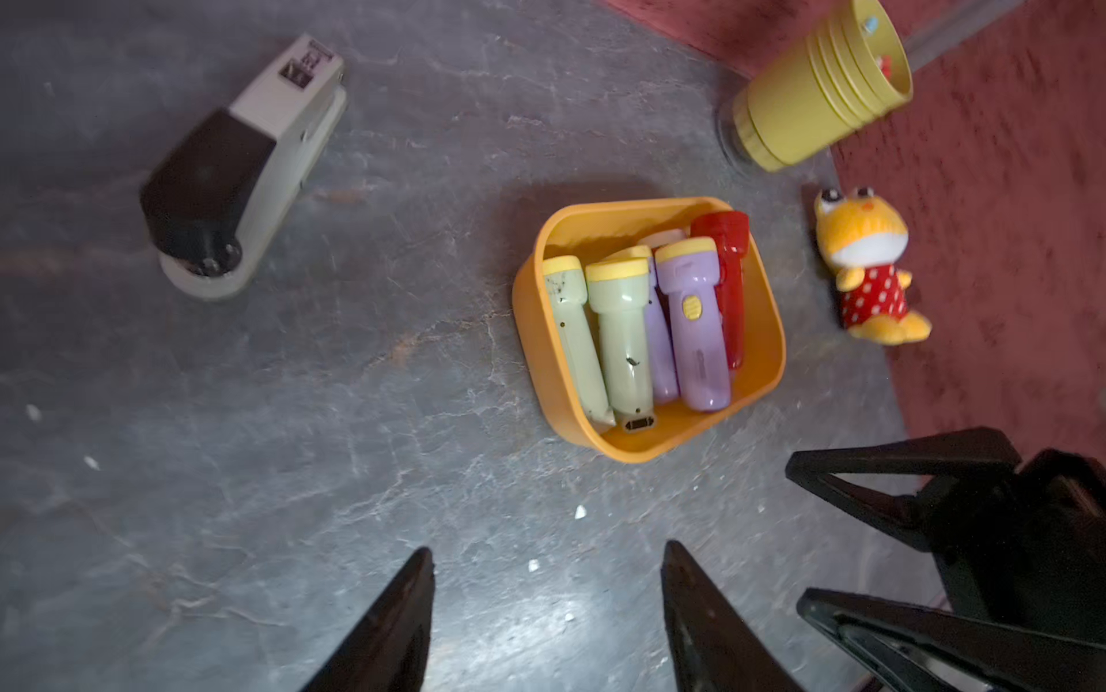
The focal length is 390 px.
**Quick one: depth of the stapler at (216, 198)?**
About 16.7 centimeters

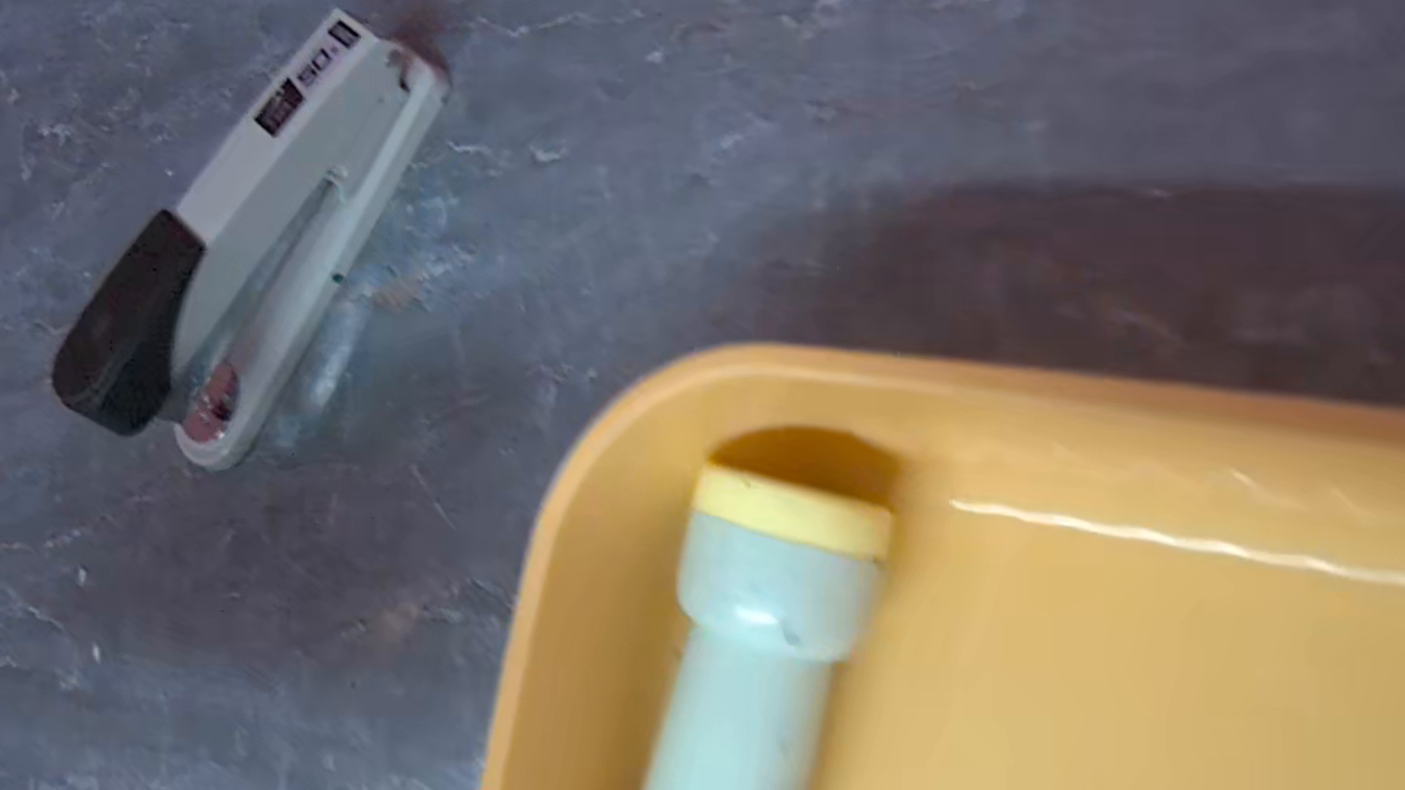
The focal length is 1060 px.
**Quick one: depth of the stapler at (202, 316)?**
About 33.6 centimeters

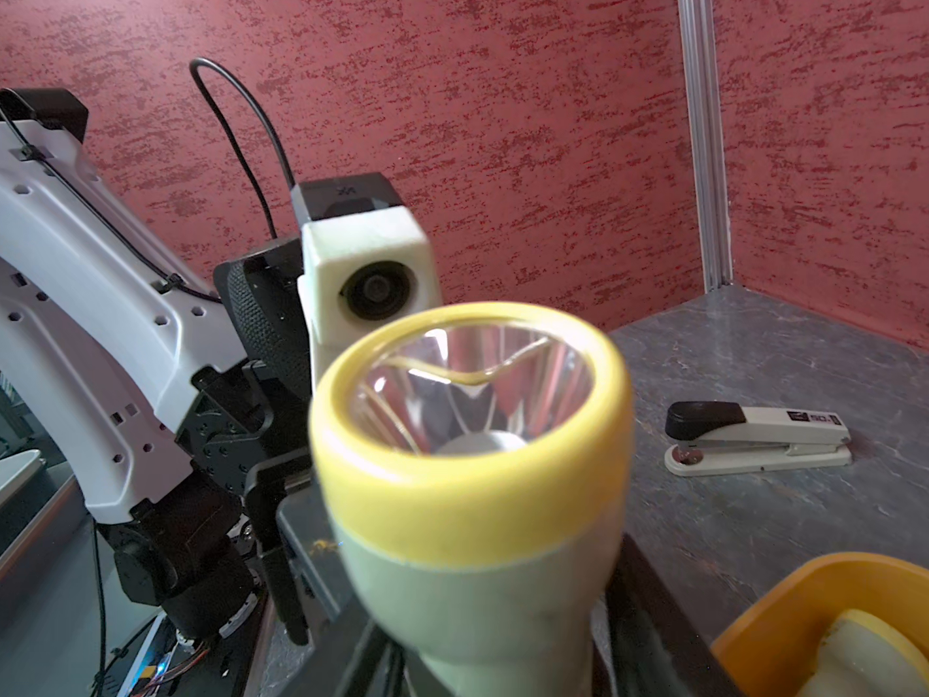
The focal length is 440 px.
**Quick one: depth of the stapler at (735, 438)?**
About 39.7 centimeters

